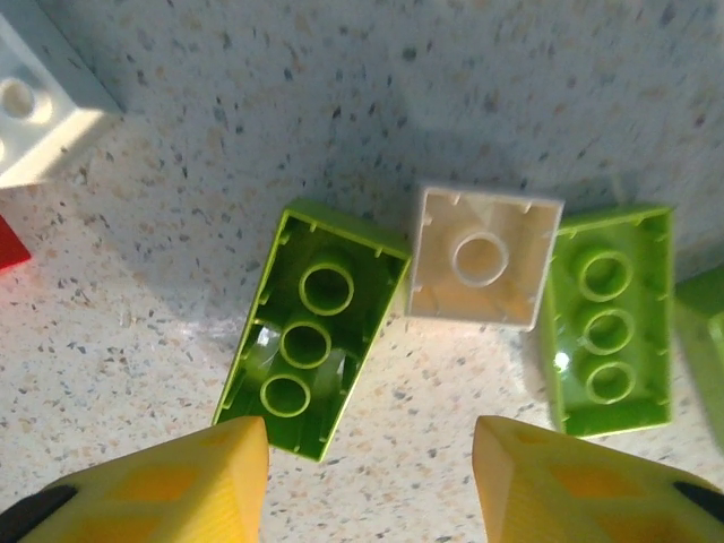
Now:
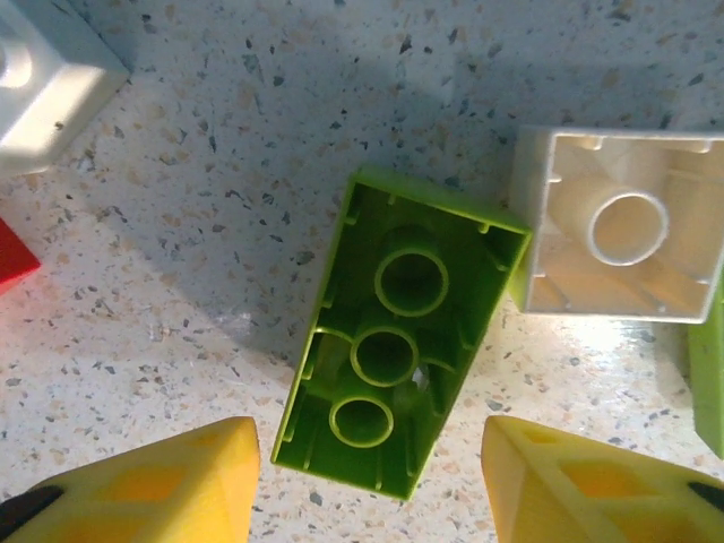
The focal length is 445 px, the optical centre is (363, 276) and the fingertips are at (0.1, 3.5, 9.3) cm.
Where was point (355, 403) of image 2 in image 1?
[281, 380]
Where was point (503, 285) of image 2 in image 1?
[391, 295]
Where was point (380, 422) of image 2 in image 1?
[300, 397]
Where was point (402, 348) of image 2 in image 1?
[319, 340]
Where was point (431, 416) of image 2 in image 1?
[339, 394]
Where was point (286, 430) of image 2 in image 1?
[226, 399]
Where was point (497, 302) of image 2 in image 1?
[387, 307]
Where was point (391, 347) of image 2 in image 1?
[311, 339]
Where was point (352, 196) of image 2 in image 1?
[285, 222]
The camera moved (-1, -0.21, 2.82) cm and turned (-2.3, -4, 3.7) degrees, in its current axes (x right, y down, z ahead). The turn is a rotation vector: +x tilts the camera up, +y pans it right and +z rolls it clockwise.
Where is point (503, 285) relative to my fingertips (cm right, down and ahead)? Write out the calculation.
Same point in image 1: (391, 295)
Lens distortion: small
With the camera's turn undone = (391, 295) rotated by (2.3, 4, -3.7) degrees = (423, 274)
Shift in x = 423 - 503 = -80 px
Pixels from centre = 423 - 363 = 60 px
Depth = (focal length × move right - pixels from centre × move ahead) / shift = (445 × (-1) - 60 × 2.82) / (-80) = (-445 - 169.2) / (-80) = -614.2 / (-80) = 7.7 cm
Right of the camera = (x - centre x) × depth / focal length = (503 - 363) × 7.7 / 445 = 2.4 cm
Down from the camera = (y - centre y) × depth / focal length = (285 - 276) × 7.7 / 445 = 0.2 cm
From the fingertips = (right, down, depth) - fingertips = (2.4, 0.2, 7.7) - (0.1, 3.5, 9.3) = (2.3, -3.3, -1.6) cm
Would the fingertips close on that exact spot? no
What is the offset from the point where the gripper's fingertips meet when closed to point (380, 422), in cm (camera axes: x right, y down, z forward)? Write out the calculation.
Same point in image 1: (300, 397)
Lens distortion: small
With the camera's turn undone = (300, 397) rotated by (2.3, 4, -3.7) degrees = (339, 380)
Shift in y = 380 - 422 = -42 px
Pixels from centre = 380 - 276 = 104 px
Depth = (focal length × move down - pixels from centre × move ahead) / shift = (445 × (-0.21) - 104 × 2.82) / (-42) = (-93.45 - 293.28) / (-42) = -386.73 / (-42) = 9.2 cm
Right of the camera = (x - centre x) × depth / focal length = (380 - 363) × 9.2 / 445 = 0.4 cm
Down from the camera = (y - centre y) × depth / focal length = (422 - 276) × 9.2 / 445 = 3.0 cm
From the fingertips = (right, down, depth) - fingertips = (0.4, 3.0, 9.2) - (0.1, 3.5, 9.3) = (0.3, -0.5, -0.1) cm
Would the fingertips close on that exact spot? yes
